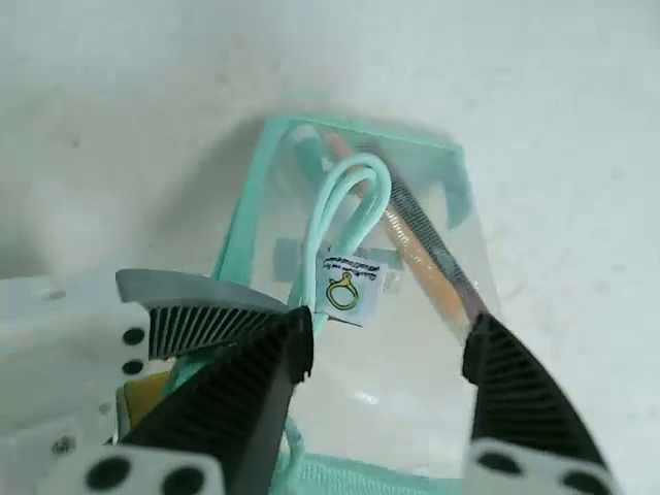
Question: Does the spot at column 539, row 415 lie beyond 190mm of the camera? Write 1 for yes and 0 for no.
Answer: 0

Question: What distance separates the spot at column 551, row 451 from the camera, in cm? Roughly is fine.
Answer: ~8cm

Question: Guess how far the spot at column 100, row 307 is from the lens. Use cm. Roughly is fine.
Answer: ~13cm

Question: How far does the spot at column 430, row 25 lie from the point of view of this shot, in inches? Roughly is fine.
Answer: ~12in

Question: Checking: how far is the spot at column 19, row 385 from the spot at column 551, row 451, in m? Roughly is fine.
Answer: ~0.13m

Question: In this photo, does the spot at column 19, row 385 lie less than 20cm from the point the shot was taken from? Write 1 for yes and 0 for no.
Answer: 1

